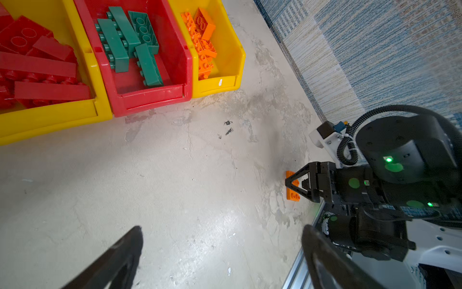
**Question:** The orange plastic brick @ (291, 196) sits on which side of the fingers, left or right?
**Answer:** right

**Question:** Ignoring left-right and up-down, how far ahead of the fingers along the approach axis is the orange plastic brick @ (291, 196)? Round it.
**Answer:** 0.22 meters

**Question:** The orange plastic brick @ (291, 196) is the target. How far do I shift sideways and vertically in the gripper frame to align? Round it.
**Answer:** 0.17 meters right and 0.19 meters down

